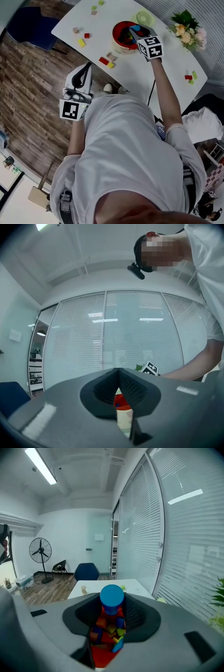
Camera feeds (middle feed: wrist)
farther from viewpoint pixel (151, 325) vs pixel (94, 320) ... Pixel (94, 320)
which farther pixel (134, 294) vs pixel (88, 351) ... Pixel (134, 294)
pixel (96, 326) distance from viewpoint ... 89.2 cm
